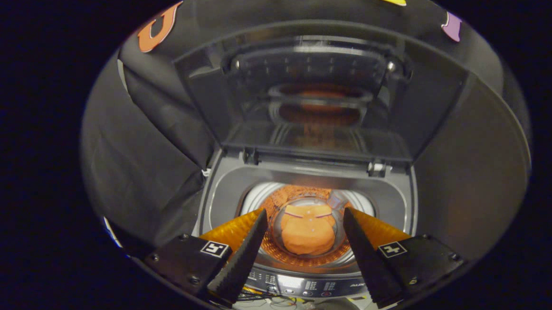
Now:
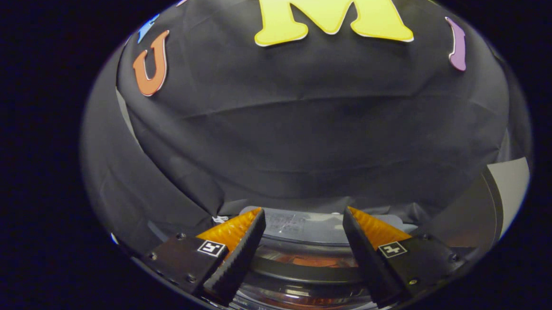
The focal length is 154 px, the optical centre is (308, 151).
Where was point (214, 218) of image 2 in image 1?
[204, 171]
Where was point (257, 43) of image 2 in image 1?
out of view
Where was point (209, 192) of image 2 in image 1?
[199, 142]
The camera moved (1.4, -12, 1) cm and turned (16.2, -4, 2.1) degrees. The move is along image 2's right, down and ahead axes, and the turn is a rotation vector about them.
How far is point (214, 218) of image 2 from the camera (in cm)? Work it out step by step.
Same point in image 1: (204, 171)
Lens distortion: too large to triangulate
Depth: about 88.2 cm
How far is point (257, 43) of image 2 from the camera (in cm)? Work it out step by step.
Same point in image 1: out of view, so can't triangulate
Depth: about 24.8 cm
